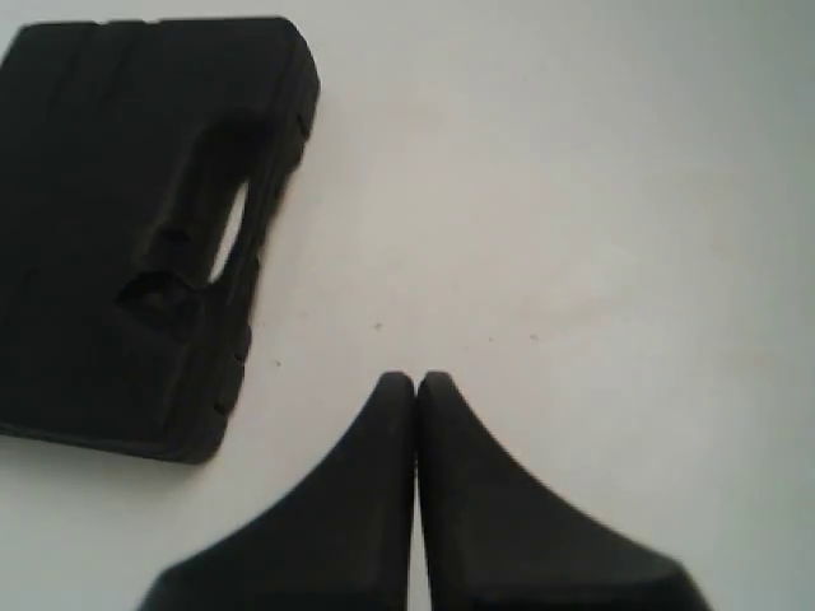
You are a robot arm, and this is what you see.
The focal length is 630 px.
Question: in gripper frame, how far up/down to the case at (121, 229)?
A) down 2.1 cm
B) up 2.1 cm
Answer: A)

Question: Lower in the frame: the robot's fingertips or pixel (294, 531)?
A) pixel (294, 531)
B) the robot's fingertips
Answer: A)

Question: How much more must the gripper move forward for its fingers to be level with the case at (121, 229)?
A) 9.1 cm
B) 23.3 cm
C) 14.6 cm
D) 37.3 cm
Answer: B)

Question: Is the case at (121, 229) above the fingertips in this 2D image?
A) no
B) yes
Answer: B)

